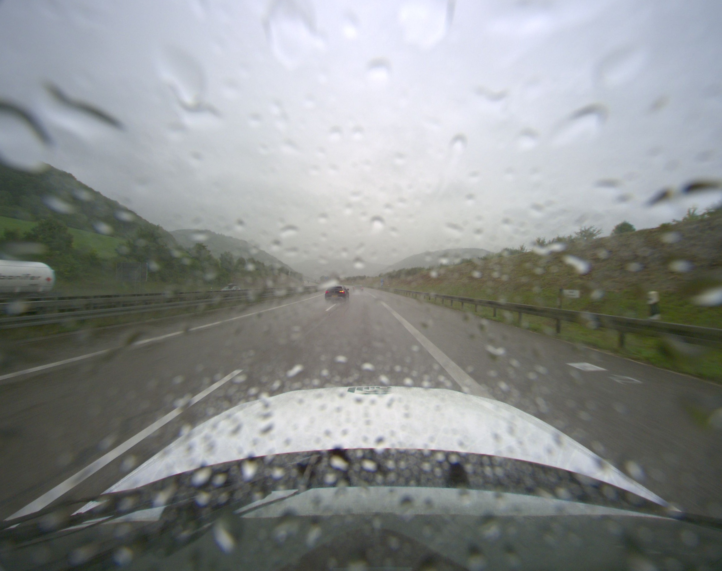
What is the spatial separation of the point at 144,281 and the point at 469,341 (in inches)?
1751

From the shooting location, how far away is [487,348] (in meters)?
6.18

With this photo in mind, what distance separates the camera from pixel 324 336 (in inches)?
316

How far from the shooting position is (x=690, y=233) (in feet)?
40.2

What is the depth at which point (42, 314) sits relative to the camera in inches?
348

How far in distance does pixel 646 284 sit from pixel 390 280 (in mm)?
66605

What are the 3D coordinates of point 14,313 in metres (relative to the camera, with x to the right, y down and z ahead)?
(-12.03, 0.99, 9.24)

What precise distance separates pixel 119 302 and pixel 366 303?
2567 inches

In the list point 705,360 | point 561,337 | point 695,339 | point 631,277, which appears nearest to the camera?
point 695,339

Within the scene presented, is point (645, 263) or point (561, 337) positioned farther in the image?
point (645, 263)

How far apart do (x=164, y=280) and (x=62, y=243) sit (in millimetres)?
14306

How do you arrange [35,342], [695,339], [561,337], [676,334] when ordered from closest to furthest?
[695,339] → [676,334] → [561,337] → [35,342]

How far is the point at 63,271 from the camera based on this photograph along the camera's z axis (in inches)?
774

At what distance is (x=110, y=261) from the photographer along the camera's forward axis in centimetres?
3960

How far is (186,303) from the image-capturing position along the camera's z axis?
15350 millimetres

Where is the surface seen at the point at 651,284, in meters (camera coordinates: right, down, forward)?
(10.83, 0.03, 10.27)

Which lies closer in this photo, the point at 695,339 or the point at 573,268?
the point at 695,339

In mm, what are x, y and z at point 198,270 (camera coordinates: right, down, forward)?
(-36229, -2960, 58427)

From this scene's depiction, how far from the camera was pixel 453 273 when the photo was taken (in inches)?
1614

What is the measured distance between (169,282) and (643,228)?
60.2m

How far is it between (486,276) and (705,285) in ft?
58.4

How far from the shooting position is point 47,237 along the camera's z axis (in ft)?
111
